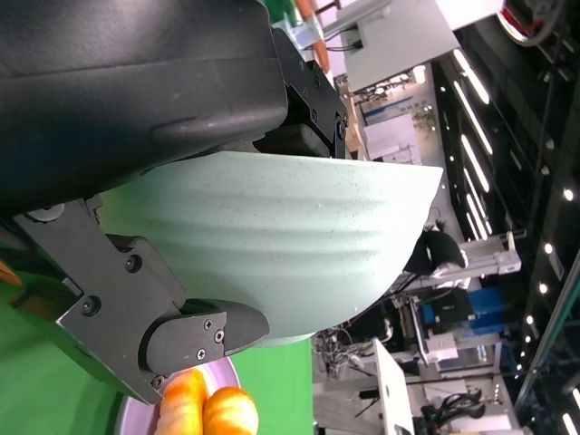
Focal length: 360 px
Q1. From the camera's point of view, is the point at (x=405, y=351) or the point at (x=285, y=408) farther away?
A1. point at (x=405, y=351)

Q2. Tell me how far into the scene the point at (x=460, y=275) sits, measured from the camera. I need it in cm. Leave out the unit.
A2. 248.6

Q3. Is the point at (x=140, y=245) in front of the point at (x=243, y=233), as seen from the camera?
A3. Yes.

Q4. From where the camera sits, does the point at (x=169, y=289) lie nearer than the point at (x=374, y=46)?
A4. Yes.

Q5. For the log: distance between the point at (x=140, y=245) and the point at (x=374, y=46) in cm? Leave out the unit.
A5. 135.0

